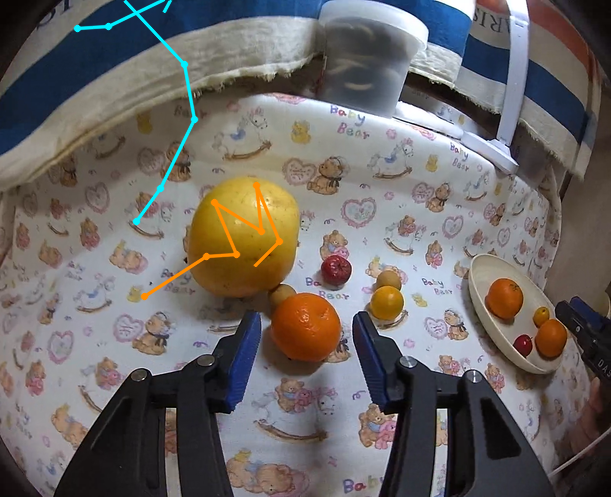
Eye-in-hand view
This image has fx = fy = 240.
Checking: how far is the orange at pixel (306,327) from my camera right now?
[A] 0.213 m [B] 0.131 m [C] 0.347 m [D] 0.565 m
B
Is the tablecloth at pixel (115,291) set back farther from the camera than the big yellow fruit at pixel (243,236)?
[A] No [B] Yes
B
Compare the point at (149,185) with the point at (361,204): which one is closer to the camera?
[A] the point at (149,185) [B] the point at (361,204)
A
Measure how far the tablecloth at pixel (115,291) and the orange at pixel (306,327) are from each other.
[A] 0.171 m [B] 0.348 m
A
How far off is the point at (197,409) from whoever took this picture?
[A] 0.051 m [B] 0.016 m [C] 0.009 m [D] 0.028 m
A
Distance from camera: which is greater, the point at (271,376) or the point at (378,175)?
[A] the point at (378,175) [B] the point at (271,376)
A
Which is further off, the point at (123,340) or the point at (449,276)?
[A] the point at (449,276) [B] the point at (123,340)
A
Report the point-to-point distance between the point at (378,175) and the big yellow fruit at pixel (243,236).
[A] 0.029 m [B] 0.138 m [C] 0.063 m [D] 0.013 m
B
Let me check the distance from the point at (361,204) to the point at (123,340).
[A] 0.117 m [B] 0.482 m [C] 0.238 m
C
